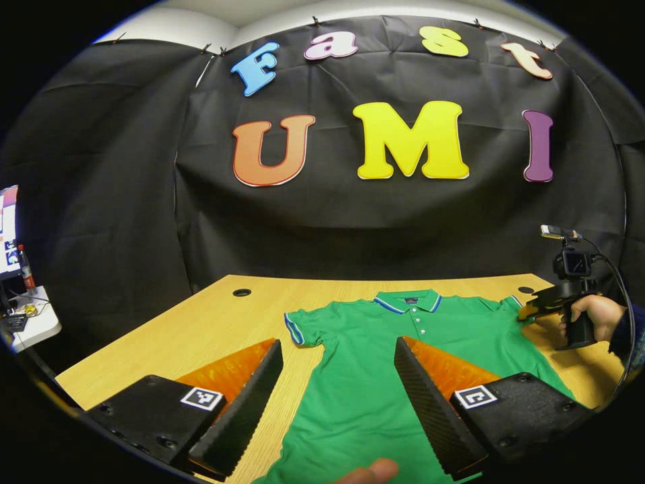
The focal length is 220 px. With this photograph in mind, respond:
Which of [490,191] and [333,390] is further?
[490,191]

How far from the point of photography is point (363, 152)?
581mm

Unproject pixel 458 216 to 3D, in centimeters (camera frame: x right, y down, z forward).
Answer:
(40.1, -8.9, 54.2)

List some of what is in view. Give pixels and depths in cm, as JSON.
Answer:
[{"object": "green polo shirt", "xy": [373, 362], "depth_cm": 26.3}, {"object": "wooden table", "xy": [211, 323], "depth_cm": 38.5}]

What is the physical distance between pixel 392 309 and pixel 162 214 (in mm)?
850

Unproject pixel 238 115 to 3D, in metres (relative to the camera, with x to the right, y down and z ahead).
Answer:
(-0.328, -0.537, 0.637)

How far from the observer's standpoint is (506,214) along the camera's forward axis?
1.640ft

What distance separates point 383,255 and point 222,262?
57.8 cm

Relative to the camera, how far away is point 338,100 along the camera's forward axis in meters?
0.565

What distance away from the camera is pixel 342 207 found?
2.008 feet

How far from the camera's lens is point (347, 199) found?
60.6cm

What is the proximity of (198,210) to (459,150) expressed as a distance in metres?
0.928

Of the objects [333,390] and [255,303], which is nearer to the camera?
[333,390]

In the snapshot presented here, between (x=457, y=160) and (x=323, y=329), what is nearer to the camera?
(x=323, y=329)

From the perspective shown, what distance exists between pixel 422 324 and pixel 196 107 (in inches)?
46.45

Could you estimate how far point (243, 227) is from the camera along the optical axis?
2.333 ft

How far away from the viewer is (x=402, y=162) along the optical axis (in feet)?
1.805

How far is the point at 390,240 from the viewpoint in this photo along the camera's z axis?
607 millimetres
